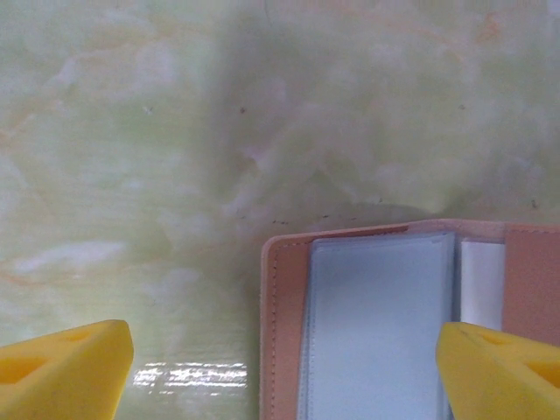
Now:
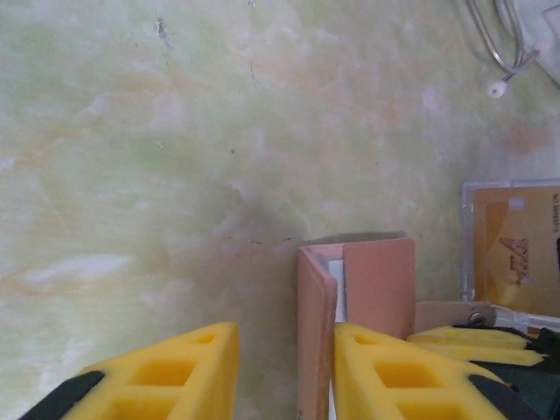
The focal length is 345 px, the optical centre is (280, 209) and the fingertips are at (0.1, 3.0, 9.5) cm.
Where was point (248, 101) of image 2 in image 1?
[262, 41]
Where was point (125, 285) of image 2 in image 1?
[120, 275]
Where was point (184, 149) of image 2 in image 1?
[178, 113]
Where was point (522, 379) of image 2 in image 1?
out of view
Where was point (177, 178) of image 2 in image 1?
[172, 150]
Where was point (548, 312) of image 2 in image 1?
out of view
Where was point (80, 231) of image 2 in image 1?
[64, 216]
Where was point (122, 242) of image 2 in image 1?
[113, 227]
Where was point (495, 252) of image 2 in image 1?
out of view
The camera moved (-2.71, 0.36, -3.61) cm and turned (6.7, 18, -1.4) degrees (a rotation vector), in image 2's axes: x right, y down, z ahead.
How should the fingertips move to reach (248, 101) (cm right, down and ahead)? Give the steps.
Match in image 1: (262, 41)
Lens distortion: small
With the camera's turn undone = (262, 41) rotated by (-6.7, -18, 1.4) degrees = (155, 78)
Disparity in x = 155 - 248 = -93 px
Pixels from centre = 155 - 280 = -125 px
Depth = (focal length * move right - pixels from centre * move ahead) / disparity = (345 * (-2.71) - (-125) * (-3.61)) / (-93) = (-934.95 - 451.25) / (-93) = -1386.2 / (-93) = 14.9 cm
Right of the camera = (x - centre x) * depth / focal length = (248 - 280) * 14.9 / 345 = -1.4 cm
Down from the camera = (y - centre y) * depth / focal length = (101 - 209) * 14.9 / 345 = -4.7 cm
From the fingertips = (right, down, depth) - fingertips = (-1.4, -4.7, 14.9) - (0.1, 3.0, 9.5) = (-1.5, -7.7, 5.4) cm
Would the fingertips close on that exact spot? no
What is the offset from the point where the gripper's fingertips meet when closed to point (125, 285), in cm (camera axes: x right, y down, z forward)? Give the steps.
Match in image 1: (120, 275)
Lens distortion: small
With the camera's turn undone = (120, 275) rotated by (-6.7, -18, 1.4) degrees = (-53, 334)
Disparity in x = -53 - 125 = -178 px
Pixels from centre = -53 - 280 = -333 px
Depth = (focal length * move right - pixels from centre * move ahead) / disparity = (345 * (-2.71) - (-333) * (-3.61)) / (-178) = (-934.95 - 1202.13) / (-178) = -2137.08 / (-178) = 12.0 cm
Right of the camera = (x - centre x) * depth / focal length = (125 - 280) * 12.0 / 345 = -5.4 cm
Down from the camera = (y - centre y) * depth / focal length = (285 - 209) * 12.0 / 345 = 2.6 cm
From the fingertips = (right, down, depth) - fingertips = (-5.4, 2.6, 12.0) - (0.1, 3.0, 9.5) = (-5.5, -0.4, 2.5) cm
Would the fingertips close on that exact spot? no
